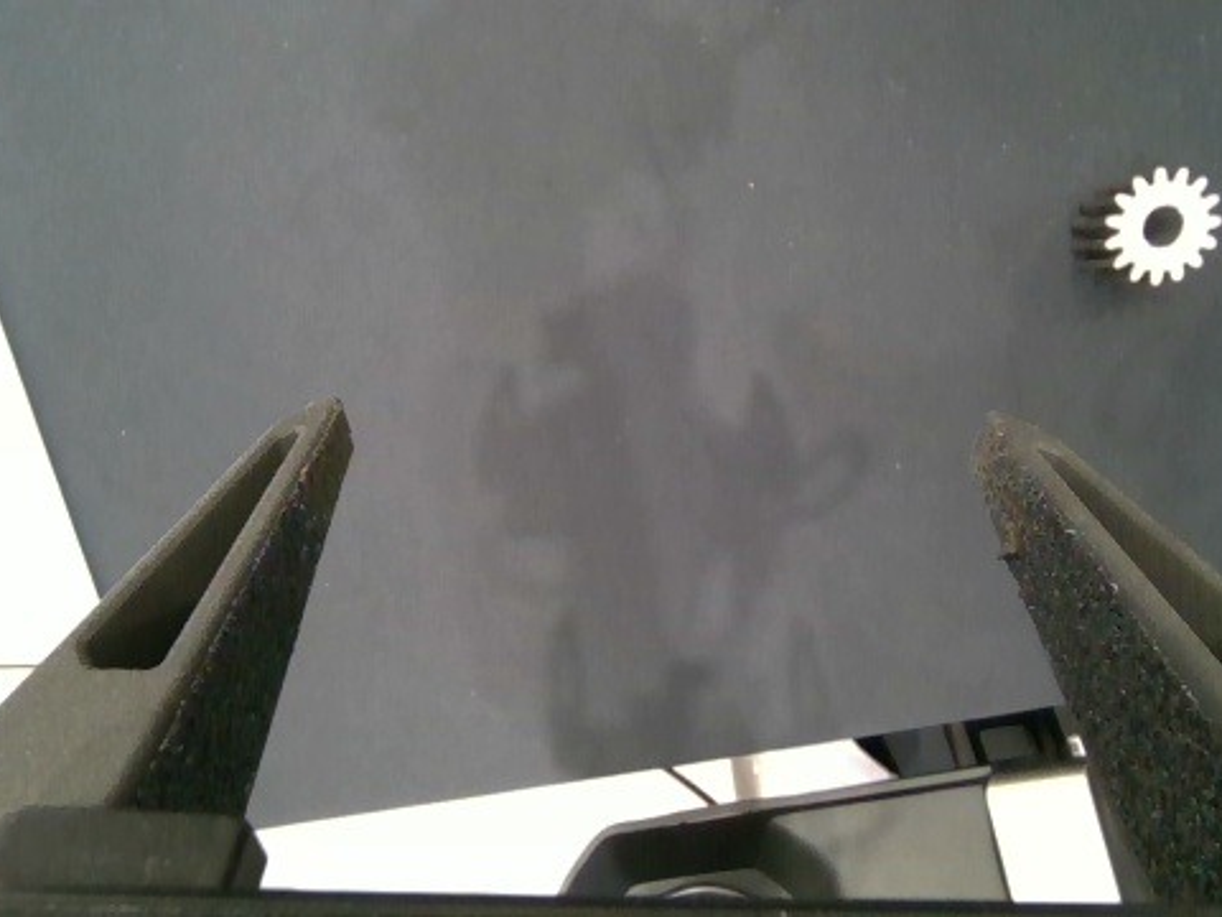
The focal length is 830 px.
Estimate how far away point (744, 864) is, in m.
0.402
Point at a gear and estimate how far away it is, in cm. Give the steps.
Location: (1144, 230)
Endpoints: (1148, 179), (1148, 281)
Apparent size = 281 - 179 = 102 px
True size ≈ 3.8 cm
Distance = focal length × true size / apparent size = 830 × 3.8 / 102 = 30.9 cm
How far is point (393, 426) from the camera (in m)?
0.359
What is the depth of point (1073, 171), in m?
0.327
